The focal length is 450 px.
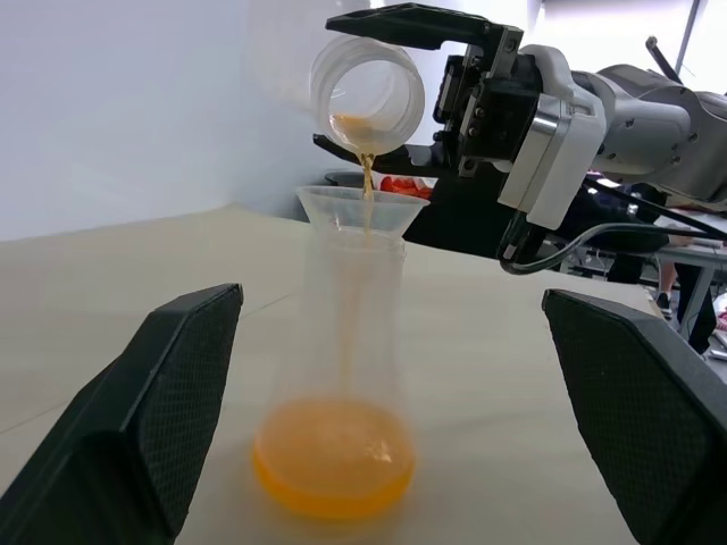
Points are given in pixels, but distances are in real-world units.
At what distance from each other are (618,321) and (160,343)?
0.07 meters

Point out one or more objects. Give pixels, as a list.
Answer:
- upright clear bottle (343, 341)
- small clear plastic funnel (361, 208)

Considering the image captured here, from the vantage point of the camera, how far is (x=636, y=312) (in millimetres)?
78

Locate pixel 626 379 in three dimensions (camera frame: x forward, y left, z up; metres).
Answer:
(0.071, -0.042, -0.017)

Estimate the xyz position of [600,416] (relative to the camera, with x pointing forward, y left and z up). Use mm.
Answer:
(77, -41, -25)

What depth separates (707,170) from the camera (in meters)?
0.25

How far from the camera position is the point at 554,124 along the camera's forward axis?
0.18 metres

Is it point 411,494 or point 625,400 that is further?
point 411,494

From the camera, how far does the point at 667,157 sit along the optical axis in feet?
0.82

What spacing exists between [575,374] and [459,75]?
0.558 ft

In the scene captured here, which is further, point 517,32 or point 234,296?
point 517,32

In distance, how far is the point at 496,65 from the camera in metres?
0.19

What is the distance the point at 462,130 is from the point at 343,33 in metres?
0.07

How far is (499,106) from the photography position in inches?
7.57

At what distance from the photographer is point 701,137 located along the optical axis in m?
0.25

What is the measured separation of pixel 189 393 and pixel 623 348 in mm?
71

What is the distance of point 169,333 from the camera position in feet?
0.23

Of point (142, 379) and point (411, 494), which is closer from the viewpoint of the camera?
point (142, 379)
